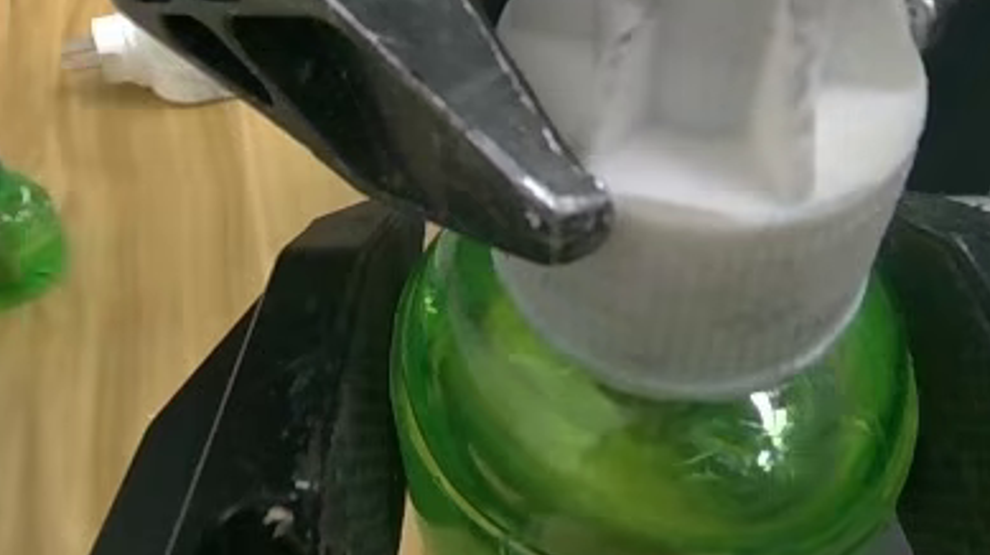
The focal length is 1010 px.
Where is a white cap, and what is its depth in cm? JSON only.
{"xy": [711, 34], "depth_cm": 5.5}
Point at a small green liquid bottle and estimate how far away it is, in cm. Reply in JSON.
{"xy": [642, 551], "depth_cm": 6.4}
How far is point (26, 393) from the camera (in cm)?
30.7
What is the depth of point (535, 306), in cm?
6.4
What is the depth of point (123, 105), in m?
0.418
